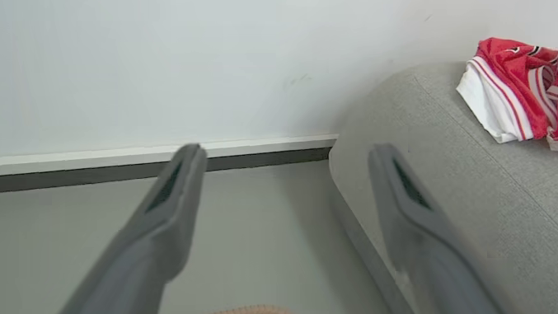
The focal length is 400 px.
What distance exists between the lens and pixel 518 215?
445mm

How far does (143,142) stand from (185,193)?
1.966ft

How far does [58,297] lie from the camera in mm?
535

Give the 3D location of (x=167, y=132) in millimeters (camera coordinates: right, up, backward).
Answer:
(-183, 41, -660)

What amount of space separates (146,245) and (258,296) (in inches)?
22.92

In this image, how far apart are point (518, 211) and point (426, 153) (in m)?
0.126

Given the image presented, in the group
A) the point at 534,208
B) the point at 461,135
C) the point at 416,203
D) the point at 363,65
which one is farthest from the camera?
the point at 363,65

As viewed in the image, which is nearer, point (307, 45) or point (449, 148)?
point (449, 148)

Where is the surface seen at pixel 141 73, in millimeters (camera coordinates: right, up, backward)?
(-195, 118, -559)

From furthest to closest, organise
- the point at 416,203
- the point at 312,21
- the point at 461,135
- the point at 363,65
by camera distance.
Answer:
the point at 363,65
the point at 312,21
the point at 461,135
the point at 416,203

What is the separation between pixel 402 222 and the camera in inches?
3.21

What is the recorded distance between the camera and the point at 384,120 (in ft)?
1.930

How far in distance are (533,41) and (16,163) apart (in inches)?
41.45

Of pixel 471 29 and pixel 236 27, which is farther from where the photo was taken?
pixel 471 29

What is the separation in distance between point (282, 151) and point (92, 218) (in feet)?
1.174

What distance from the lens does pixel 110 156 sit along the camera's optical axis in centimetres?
63.7

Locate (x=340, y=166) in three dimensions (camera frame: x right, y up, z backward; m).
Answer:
(0.103, -0.014, -0.675)

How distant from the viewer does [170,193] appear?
9.2 cm

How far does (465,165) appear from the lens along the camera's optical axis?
49.3 centimetres

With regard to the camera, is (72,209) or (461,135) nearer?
(461,135)

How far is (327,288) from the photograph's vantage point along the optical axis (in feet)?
2.219

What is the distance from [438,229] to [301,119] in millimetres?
702

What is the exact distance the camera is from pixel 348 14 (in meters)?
0.627
